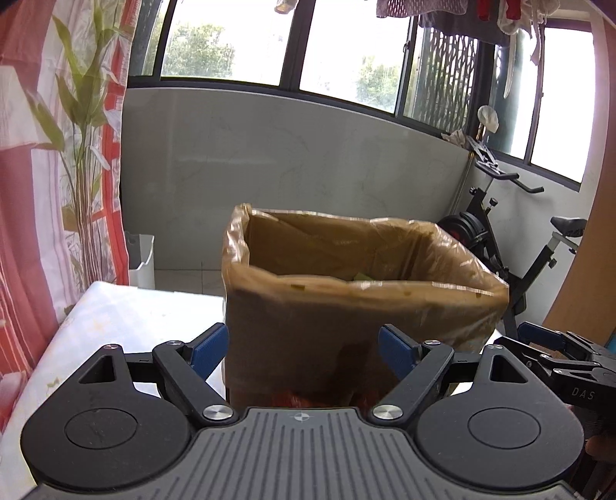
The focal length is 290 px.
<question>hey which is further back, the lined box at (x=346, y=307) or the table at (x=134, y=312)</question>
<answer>the table</answer>
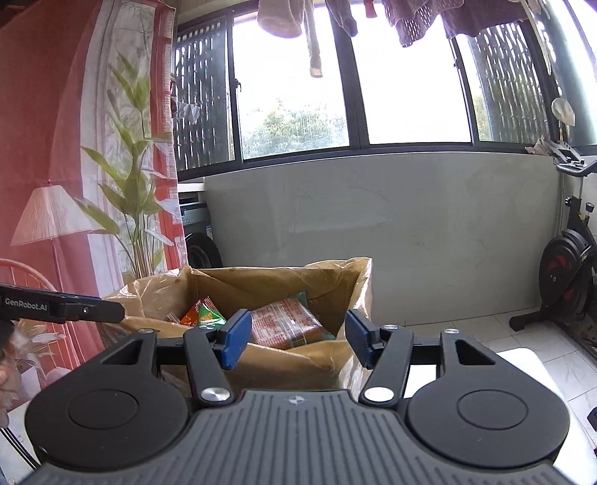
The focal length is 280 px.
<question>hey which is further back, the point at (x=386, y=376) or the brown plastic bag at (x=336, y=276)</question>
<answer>the brown plastic bag at (x=336, y=276)</answer>
